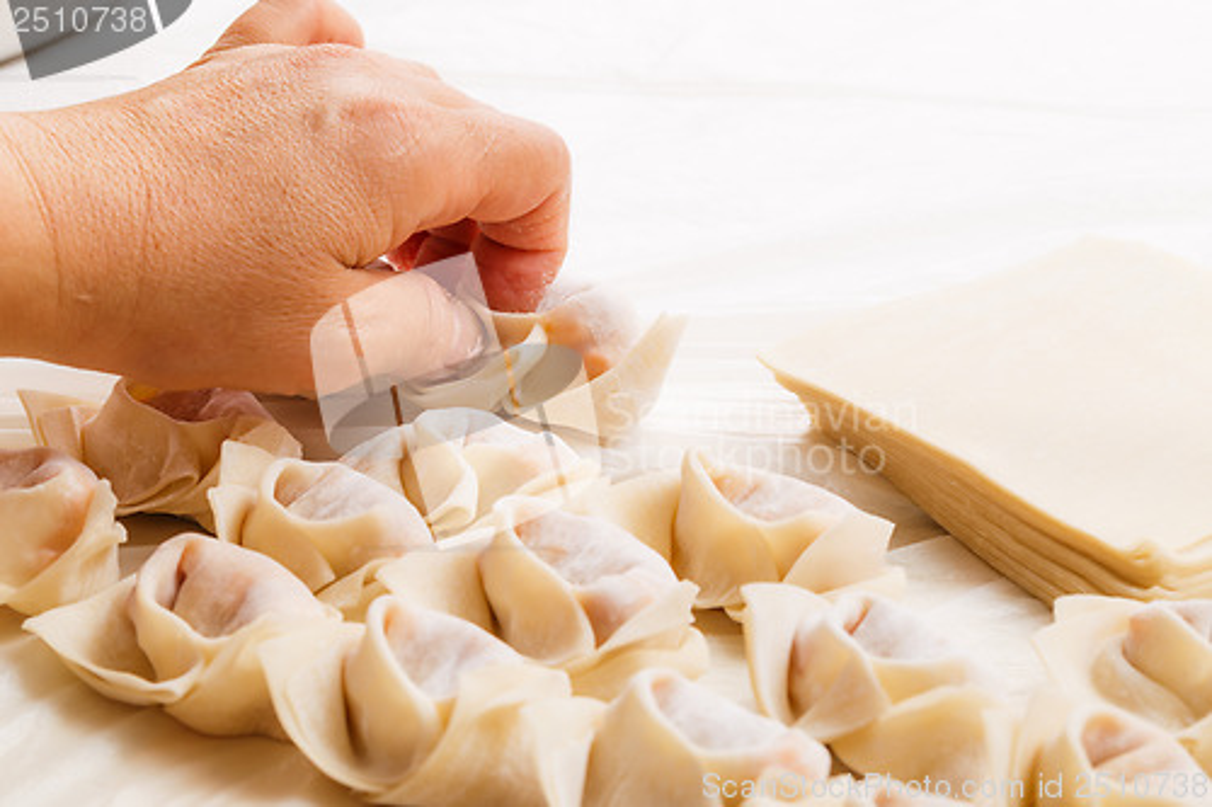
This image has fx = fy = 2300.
Prompt: Find the depth of the pleated dumpling at (430, 711). (in centimeters) Leave out the unit.
Response: 41.0

Prompt: I'd like the real length of the pleated dumpling at (430, 711), please. (in centimeters) Leave out the unit.
Response: 6.0

